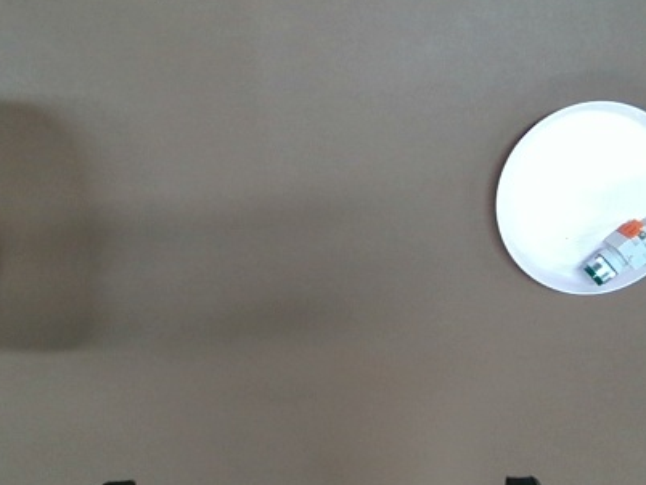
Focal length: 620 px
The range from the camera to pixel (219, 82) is 59.8 cm.
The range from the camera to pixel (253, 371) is 65.7 cm.
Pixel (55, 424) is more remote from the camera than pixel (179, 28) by 9.9 cm.
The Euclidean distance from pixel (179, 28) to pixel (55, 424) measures 44.0 cm.
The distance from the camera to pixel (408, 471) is 66.8 cm.
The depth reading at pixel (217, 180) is 61.8 cm.
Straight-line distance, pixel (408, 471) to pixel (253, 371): 20.3 cm.
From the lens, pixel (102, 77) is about 60.6 cm away.
